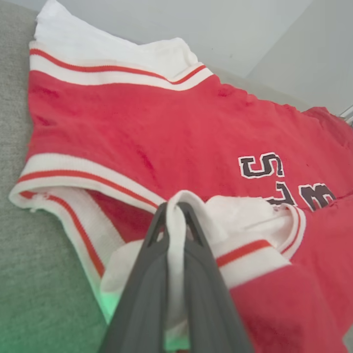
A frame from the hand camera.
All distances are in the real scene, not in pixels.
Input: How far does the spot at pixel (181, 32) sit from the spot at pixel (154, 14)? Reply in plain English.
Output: Going straight from the spot at pixel (154, 14) to the spot at pixel (181, 32) covers 6.4 cm.
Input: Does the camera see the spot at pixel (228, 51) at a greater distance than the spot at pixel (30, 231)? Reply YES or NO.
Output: YES
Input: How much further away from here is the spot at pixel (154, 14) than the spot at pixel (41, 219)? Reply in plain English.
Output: Depth-wise, the spot at pixel (154, 14) exceeds the spot at pixel (41, 219) by 27.0 cm.
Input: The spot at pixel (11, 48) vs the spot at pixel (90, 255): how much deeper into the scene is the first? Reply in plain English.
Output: Depth-wise, the spot at pixel (11, 48) exceeds the spot at pixel (90, 255) by 5.9 cm.
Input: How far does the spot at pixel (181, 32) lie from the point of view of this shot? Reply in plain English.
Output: The distance from the camera to the spot at pixel (181, 32) is 42.8 cm.
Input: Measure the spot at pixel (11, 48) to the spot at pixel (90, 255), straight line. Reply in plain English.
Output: The vector from the spot at pixel (11, 48) to the spot at pixel (90, 255) has a length of 16.5 cm.
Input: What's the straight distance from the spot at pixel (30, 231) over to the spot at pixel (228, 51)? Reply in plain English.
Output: The spot at pixel (30, 231) and the spot at pixel (228, 51) are 53.1 cm apart.
